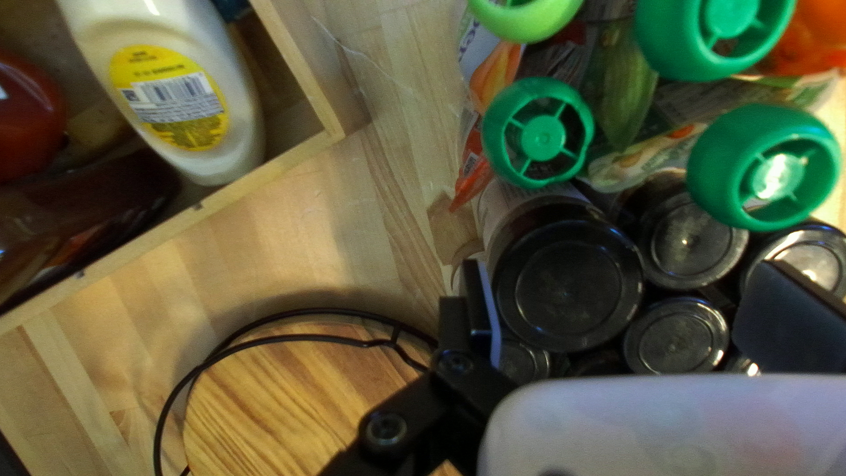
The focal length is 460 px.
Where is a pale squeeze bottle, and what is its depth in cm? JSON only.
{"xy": [190, 98], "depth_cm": 20.9}
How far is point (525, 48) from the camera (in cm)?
14.5
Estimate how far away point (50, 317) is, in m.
0.335
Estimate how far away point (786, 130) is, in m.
0.110
